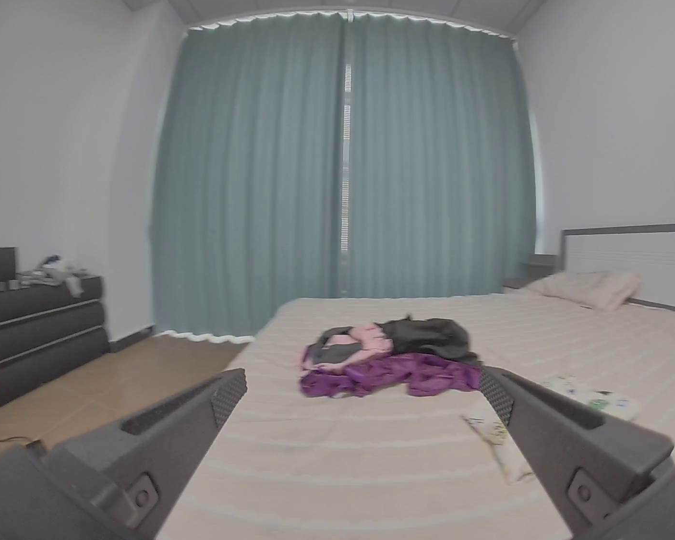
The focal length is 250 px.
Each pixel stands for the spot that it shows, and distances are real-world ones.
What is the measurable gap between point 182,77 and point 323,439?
2.753 m

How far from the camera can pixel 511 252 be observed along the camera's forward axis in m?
1.795

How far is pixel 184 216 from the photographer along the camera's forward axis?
5.909 ft

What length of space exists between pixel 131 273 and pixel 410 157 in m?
2.360

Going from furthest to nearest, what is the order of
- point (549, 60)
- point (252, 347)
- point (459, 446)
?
1. point (549, 60)
2. point (252, 347)
3. point (459, 446)

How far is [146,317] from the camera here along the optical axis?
5.977 ft

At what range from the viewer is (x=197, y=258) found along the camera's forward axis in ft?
6.006

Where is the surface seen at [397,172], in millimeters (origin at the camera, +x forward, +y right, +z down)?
(1718, 437, -726)

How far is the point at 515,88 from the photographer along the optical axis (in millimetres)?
1581

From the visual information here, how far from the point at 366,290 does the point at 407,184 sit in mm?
848

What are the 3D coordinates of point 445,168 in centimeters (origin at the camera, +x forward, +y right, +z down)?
(171.0, 82.7, -78.0)

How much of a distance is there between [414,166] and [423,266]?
0.766m

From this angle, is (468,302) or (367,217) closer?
(468,302)

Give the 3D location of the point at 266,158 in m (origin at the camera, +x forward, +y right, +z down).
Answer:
(1.731, -0.544, -0.825)

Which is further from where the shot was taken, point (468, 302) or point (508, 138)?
point (508, 138)

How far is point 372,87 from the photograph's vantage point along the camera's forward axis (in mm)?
1638

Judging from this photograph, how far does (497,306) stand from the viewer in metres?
1.197

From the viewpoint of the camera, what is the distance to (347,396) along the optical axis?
52.8 cm

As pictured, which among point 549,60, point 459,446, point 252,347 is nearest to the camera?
point 459,446

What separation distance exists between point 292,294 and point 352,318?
81.5cm

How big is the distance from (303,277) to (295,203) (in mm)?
537

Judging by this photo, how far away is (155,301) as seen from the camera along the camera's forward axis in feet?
6.158
